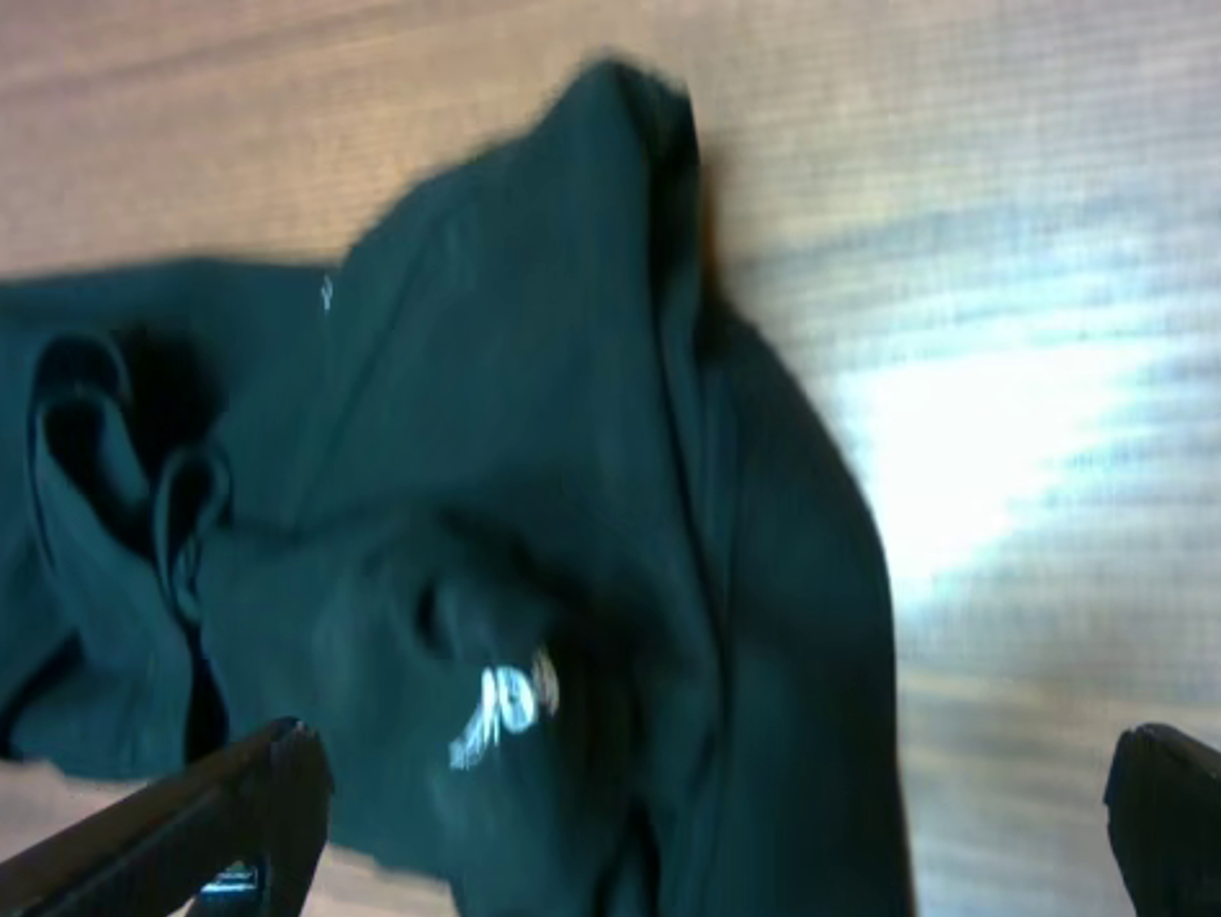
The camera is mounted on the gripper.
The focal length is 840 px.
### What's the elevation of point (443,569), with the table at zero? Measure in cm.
Its height is 6.4 centimetres.

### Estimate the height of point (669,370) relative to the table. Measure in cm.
It's 3.7 centimetres up.

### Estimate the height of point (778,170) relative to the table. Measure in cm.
It's 0.0 centimetres up.

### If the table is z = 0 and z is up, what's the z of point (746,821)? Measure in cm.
It's 2.7 centimetres up.

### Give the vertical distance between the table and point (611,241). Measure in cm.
Its height is 4.7 centimetres.

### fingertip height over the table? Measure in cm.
I'd estimate 12.4 centimetres.

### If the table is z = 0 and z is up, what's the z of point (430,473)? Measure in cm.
Its height is 3.8 centimetres.

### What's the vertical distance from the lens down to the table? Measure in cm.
The camera is at 21.7 centimetres.

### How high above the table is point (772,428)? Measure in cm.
Its height is 1.7 centimetres.

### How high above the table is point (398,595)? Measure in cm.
It's 6.8 centimetres up.

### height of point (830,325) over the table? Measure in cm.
Its height is 0.0 centimetres.

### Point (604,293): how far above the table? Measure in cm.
It's 4.5 centimetres up.

